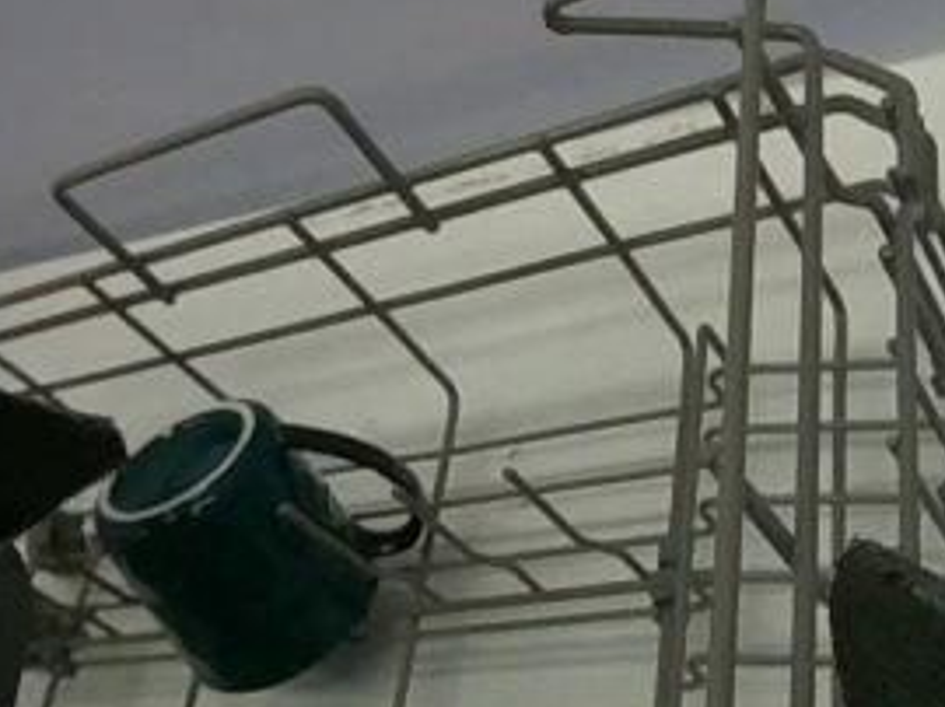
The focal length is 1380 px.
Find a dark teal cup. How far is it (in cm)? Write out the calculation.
Pixel: (239, 547)
Edges: (154, 609), (378, 448)
Size in pixels = sqrt((378 - 154)^2 + (609 - 448)^2) = 276 px
Actual size: about 11.1 cm
Depth = focal length * actual size / size in pixels = 1380 * 11.1 / 276 = 55.5 cm
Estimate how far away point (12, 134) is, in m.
0.873
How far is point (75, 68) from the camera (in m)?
0.800
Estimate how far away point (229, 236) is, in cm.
53.7
